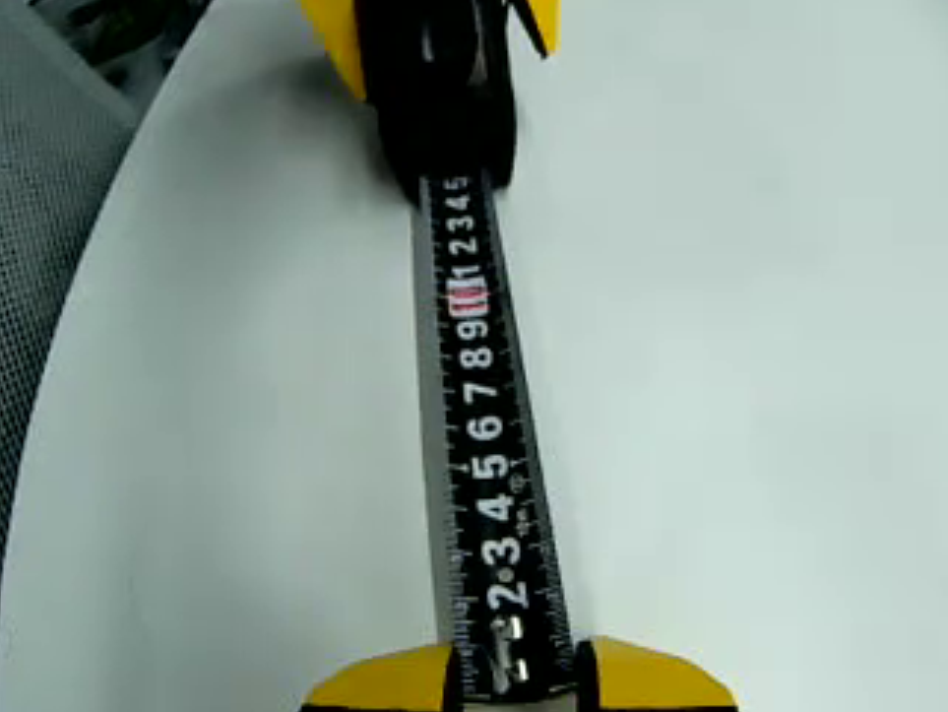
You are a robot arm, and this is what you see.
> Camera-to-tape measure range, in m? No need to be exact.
I'd say 0.12 m.
